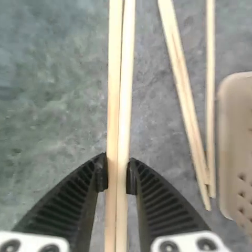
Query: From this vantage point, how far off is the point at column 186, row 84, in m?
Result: I'd say 0.190 meters.
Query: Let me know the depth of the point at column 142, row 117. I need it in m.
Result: It's roughly 0.195 meters from the lens.
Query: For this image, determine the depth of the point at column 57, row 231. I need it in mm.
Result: 81 millimeters.
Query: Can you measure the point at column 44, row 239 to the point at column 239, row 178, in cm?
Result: They're about 16.4 centimeters apart.
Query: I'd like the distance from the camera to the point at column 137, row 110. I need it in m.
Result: Its depth is about 0.193 meters.
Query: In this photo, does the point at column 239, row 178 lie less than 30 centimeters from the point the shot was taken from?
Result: Yes
